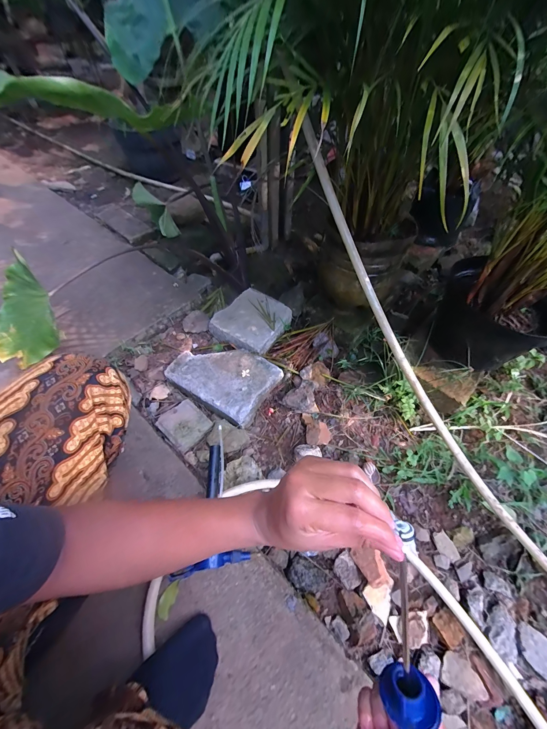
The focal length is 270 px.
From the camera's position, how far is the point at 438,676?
44.2 centimetres

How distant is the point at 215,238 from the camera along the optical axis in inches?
42.21

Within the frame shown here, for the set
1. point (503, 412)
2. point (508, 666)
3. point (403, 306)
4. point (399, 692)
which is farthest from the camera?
point (403, 306)

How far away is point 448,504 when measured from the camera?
0.603 m

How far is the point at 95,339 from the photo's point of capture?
2.755 feet

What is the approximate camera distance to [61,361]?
37.6 centimetres

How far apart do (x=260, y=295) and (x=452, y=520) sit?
2.581ft

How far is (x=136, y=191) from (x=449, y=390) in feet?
4.008

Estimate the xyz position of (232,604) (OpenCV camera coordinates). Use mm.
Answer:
(-71, 420, 473)

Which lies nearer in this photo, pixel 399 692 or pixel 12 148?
pixel 399 692

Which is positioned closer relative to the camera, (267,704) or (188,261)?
(267,704)

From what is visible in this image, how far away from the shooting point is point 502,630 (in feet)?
1.539

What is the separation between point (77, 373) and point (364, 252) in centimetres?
66.5

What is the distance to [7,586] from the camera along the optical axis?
0.762 feet

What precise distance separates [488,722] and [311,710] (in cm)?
27.9

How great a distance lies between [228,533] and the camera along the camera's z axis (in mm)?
274

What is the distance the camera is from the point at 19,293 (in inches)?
25.40

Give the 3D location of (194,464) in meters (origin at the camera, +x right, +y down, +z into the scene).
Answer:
(-0.196, 0.247, 0.670)

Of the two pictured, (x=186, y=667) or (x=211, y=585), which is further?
(x=211, y=585)

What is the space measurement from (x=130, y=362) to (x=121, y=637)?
2.019ft

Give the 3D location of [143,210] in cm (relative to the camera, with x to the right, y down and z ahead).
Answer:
(-65.2, -77.2, 135.5)

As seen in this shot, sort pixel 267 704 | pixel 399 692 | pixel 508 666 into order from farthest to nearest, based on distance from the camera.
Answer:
pixel 508 666 > pixel 267 704 > pixel 399 692

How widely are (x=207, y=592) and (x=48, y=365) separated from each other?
18.17 inches
